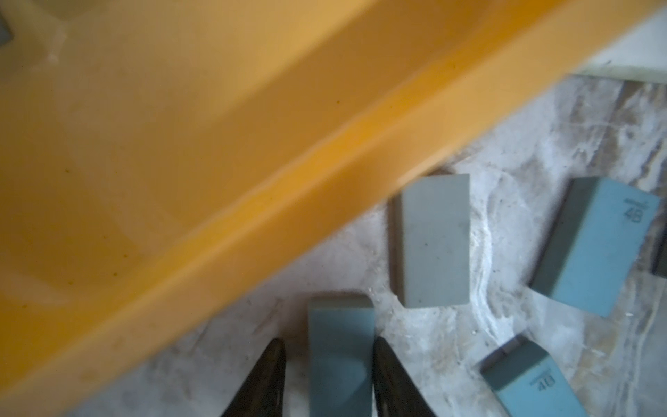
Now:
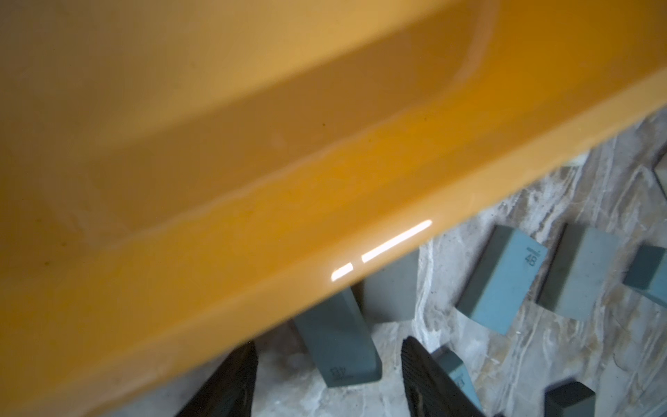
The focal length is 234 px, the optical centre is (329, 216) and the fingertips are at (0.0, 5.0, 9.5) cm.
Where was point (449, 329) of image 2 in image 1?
[524, 314]
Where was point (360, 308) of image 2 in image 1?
[398, 296]
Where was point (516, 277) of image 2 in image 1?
[613, 240]
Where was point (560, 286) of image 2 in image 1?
out of view
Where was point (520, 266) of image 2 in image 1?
[618, 224]
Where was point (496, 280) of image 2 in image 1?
[583, 247]
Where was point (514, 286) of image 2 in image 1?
[612, 252]
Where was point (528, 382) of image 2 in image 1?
[656, 380]
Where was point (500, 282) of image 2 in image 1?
[590, 249]
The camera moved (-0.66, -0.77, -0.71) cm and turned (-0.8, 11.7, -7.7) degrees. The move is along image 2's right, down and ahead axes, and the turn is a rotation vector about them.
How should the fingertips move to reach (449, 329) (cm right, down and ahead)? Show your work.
In image 1: (524, 314)
Lens distortion: small, but non-square pixels can throw off triangulation
Depth ≈ 11.6 cm
Right of the camera ≈ 5.9 cm
Down from the camera ≈ 5.2 cm
Offset = (right, down, depth) - fingertips = (5.9, 5.2, 11.6) - (0.0, 5.0, 9.5) = (5.9, 0.2, 2.1) cm
Would the fingertips close on that exact spot? no
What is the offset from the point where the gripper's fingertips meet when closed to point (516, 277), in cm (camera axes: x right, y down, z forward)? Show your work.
In image 1: (613, 240)
Lens distortion: small, but non-square pixels can throw off triangulation
Depth ≈ 10.8 cm
Right of the camera ≈ 8.6 cm
Down from the camera ≈ 2.6 cm
Offset = (right, down, depth) - fingertips = (8.6, 2.6, 10.8) - (0.0, 5.0, 9.5) = (8.6, -2.4, 1.3) cm
Would the fingertips close on that exact spot? no
